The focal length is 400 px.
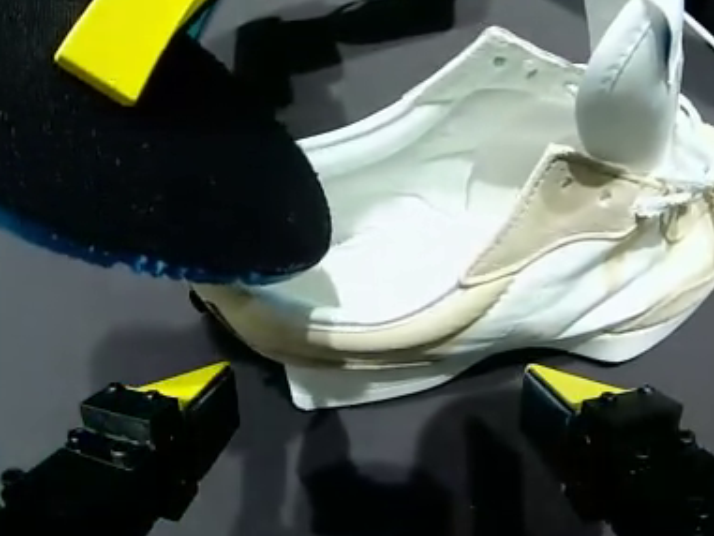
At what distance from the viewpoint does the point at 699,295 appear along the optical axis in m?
0.13

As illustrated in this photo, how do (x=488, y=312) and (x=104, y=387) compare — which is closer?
(x=488, y=312)

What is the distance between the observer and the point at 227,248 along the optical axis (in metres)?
0.07

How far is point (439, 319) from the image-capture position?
108mm

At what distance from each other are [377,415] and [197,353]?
107mm

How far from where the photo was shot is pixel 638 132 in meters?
0.08

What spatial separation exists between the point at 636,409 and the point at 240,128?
0.11 m

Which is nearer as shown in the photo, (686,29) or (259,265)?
(259,265)

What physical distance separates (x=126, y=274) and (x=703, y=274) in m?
0.34

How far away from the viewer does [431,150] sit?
14.6cm

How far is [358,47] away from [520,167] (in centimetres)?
23.9

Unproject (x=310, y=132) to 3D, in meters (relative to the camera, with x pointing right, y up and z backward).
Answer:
(-0.035, 0.098, -0.276)

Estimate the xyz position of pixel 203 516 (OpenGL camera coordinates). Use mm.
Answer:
(-83, -132, -168)

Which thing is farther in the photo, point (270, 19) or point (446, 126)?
point (270, 19)

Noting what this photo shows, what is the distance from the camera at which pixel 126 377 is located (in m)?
0.21

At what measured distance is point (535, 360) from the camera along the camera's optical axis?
0.17m

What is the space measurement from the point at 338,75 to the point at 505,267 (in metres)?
0.27

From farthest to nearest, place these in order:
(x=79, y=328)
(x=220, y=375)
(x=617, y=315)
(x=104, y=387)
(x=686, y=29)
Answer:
(x=686, y=29) → (x=79, y=328) → (x=104, y=387) → (x=617, y=315) → (x=220, y=375)

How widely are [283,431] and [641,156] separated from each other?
0.19m

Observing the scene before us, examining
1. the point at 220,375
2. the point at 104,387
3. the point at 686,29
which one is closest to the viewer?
the point at 220,375

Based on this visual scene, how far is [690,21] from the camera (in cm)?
27.8

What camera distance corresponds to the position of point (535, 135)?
0.14m

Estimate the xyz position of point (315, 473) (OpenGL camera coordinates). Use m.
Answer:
(-0.021, -0.099, -0.172)
